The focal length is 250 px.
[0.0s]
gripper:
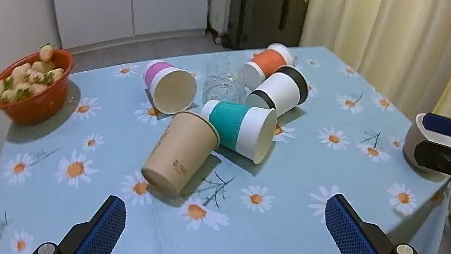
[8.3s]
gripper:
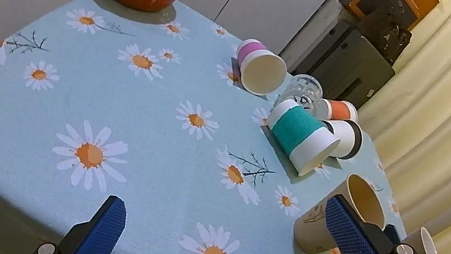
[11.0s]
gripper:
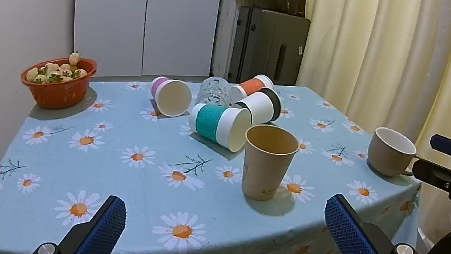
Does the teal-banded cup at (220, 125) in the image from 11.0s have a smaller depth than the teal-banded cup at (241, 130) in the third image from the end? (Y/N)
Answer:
N.
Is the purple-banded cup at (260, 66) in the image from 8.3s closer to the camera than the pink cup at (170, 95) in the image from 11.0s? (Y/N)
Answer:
Y.
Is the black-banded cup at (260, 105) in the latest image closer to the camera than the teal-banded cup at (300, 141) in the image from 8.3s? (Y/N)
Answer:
N.
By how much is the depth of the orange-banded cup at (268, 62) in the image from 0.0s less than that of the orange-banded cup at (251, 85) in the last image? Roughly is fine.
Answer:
12 centimetres.
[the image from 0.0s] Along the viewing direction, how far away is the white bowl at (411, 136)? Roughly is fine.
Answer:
35 centimetres.
